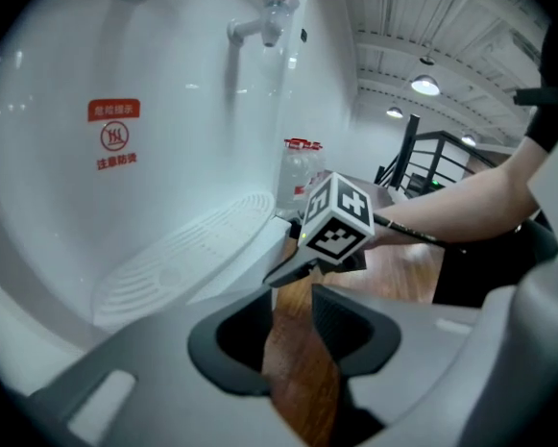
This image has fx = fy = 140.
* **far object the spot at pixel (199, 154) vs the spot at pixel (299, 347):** The spot at pixel (299, 347).
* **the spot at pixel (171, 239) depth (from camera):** 4 in.
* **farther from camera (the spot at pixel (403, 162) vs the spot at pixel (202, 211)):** The spot at pixel (403, 162).
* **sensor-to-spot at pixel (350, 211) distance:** 5 in.
